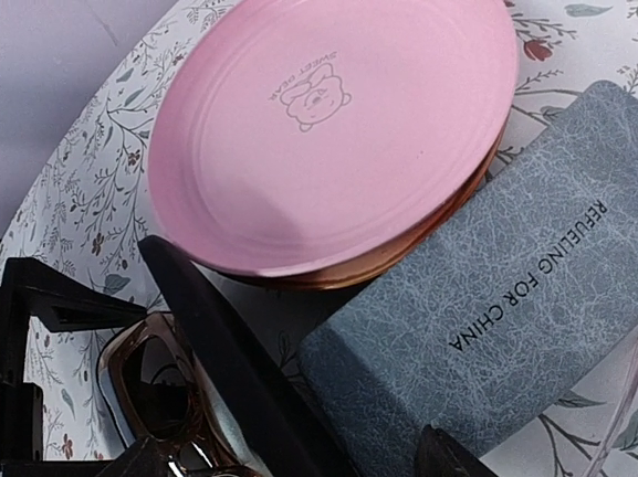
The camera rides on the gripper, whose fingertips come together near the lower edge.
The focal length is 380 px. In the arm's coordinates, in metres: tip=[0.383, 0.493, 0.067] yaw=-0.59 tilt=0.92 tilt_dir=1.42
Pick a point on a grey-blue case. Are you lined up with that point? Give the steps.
Grey-blue case: pixel (506, 306)
Spot straight below the gripper: (291, 455)
Error right in the image: about 0.061 m
Error up in the image: about 0.037 m
Image right, in the arm's axes = (cos(yaw), sin(yaw)) = (cos(-0.59), sin(-0.59)) = (0.831, -0.556)
Image up, in the arm's axes = (-sin(yaw), cos(yaw)) = (0.556, 0.831)
Move = error right * image right + error up * image up = 0.061 * (0.831, -0.556) + 0.037 * (0.556, 0.831) = (0.071, -0.003) m
Target = tip + move = (0.383, 0.493) + (0.071, -0.003) = (0.454, 0.490) m
Distance to move = sqrt(0.071^2 + (-0.003)^2) = 0.071 m
Lined up (within 0.02 m)? 0.071 >= 0.02, so no
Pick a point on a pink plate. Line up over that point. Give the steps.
Pink plate: pixel (322, 122)
Spot straight below the gripper: (291, 455)
Error right in the image: about 0.002 m
Error up in the image: about 0.140 m
Image right, in the arm's axes = (cos(yaw), sin(yaw)) = (cos(-0.59), sin(-0.59)) = (0.831, -0.556)
Image up, in the arm's axes = (-sin(yaw), cos(yaw)) = (0.556, 0.831)
Move = error right * image right + error up * image up = 0.002 * (0.831, -0.556) + 0.140 * (0.556, 0.831) = (0.080, 0.115) m
Target = tip + move = (0.383, 0.493) + (0.080, 0.115) = (0.463, 0.608) m
Distance to move = sqrt(0.080^2 + 0.115^2) = 0.140 m
Lined up already (within 0.02 m)? 0.140 >= 0.02, so no
